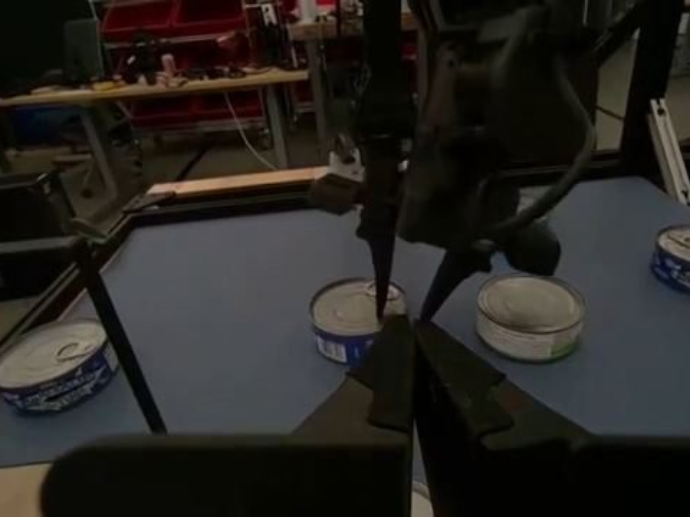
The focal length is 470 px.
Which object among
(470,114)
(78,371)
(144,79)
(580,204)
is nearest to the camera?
(470,114)

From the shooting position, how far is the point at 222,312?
18.42 inches

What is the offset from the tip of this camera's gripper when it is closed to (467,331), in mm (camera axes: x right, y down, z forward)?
(89, 43, 288)

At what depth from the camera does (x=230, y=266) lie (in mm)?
547

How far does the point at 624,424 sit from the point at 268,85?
2706mm

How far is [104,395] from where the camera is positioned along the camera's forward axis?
0.382 meters

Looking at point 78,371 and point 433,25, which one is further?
point 78,371

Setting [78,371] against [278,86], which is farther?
[278,86]

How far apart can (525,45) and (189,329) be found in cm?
36.7

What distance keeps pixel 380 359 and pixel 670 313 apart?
1.344 ft

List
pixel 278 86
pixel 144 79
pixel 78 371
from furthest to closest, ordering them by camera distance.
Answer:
pixel 278 86 > pixel 144 79 > pixel 78 371

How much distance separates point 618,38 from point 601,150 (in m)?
0.174

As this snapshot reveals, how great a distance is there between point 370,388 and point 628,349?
14.27 inches

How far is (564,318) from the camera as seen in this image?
13.64 inches

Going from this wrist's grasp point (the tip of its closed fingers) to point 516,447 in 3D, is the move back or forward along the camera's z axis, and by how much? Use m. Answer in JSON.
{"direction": "back", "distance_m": 0.059}

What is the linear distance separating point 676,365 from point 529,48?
0.266 metres

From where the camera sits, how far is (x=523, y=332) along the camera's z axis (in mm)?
342

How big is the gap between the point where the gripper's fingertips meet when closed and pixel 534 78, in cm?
18.0

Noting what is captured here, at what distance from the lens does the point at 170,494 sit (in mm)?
37

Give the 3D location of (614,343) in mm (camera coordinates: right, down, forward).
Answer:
(219, 69, 361)

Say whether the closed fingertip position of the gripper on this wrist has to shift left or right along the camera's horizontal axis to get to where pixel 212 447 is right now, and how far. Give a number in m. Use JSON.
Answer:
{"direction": "left", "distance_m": 0.027}

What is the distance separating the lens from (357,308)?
39.8cm

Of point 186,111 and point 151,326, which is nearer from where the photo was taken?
point 151,326

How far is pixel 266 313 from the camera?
45.7cm

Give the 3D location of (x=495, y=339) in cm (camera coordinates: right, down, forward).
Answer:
(11.9, 6.4, 36.1)

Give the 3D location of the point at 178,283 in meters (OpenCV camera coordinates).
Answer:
(-0.182, 0.028, 0.527)

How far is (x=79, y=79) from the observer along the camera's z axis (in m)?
3.052
